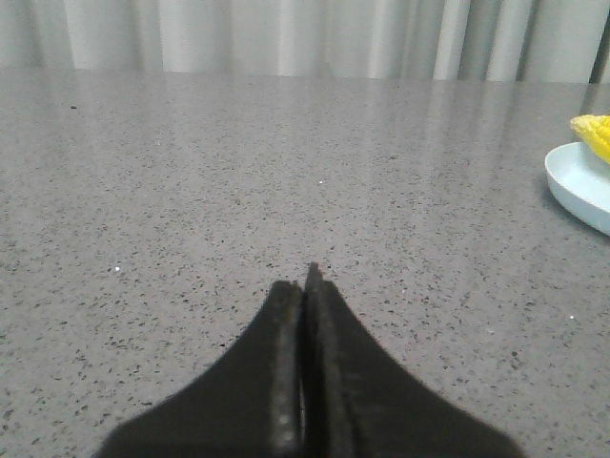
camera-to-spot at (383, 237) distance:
28.9 cm
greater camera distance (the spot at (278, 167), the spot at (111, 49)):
the spot at (111, 49)
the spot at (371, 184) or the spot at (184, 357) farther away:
the spot at (371, 184)
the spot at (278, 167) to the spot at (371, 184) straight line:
7.9 cm
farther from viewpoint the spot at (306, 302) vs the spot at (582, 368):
the spot at (582, 368)
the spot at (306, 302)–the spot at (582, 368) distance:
15.0 cm
